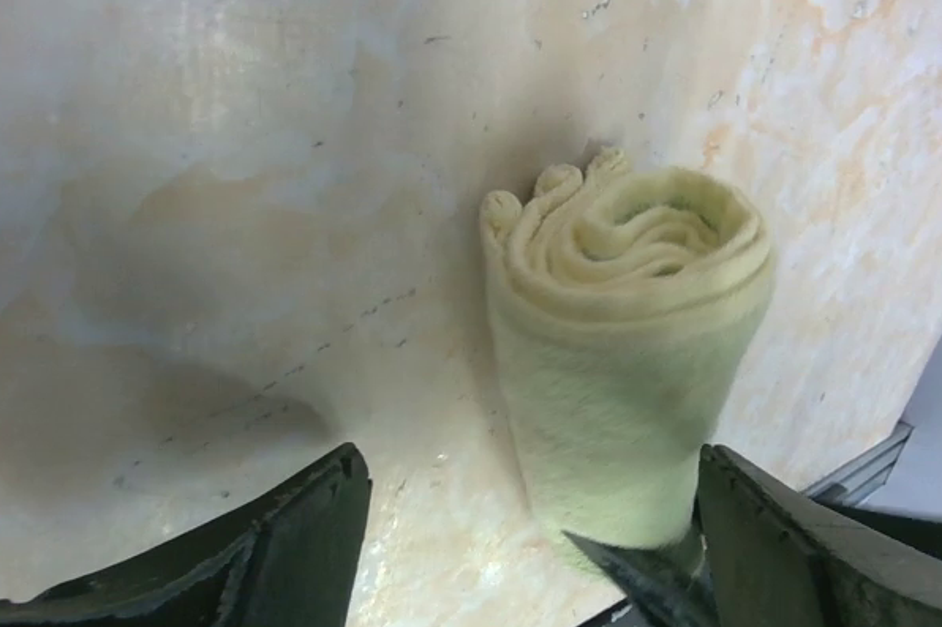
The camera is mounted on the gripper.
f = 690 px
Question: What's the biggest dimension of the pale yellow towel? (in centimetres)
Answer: roughly 10.4 centimetres

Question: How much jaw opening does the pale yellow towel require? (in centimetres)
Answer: roughly 5.6 centimetres

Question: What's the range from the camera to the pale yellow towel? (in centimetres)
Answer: roughly 14.4 centimetres

